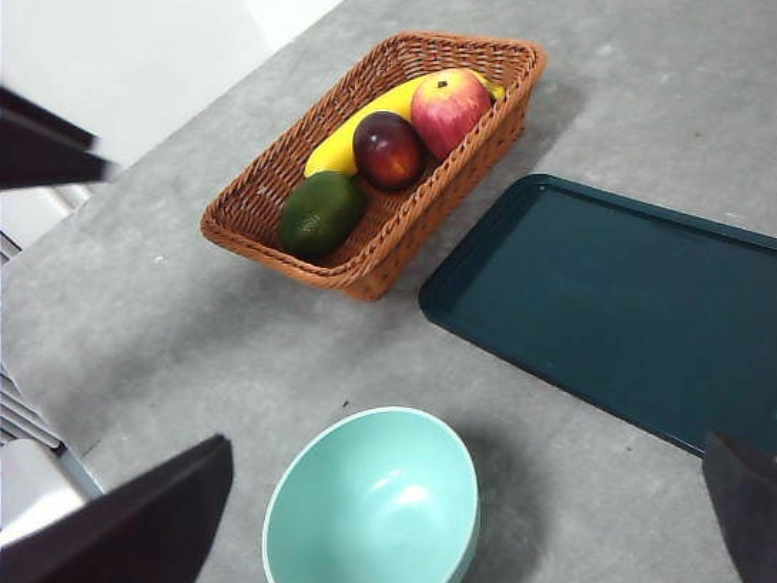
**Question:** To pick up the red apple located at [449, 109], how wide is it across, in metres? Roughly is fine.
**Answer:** Roughly 0.07 metres.

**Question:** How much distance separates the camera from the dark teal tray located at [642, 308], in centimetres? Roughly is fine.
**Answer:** Approximately 43 centimetres.

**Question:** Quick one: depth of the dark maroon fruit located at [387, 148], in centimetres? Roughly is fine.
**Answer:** Approximately 53 centimetres.

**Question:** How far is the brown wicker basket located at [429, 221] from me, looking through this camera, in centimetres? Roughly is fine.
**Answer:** The camera is 51 centimetres from the brown wicker basket located at [429, 221].

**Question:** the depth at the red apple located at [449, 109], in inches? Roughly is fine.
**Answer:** That's 21 inches.

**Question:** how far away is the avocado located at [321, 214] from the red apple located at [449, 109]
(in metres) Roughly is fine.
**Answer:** Looks like 0.14 metres.

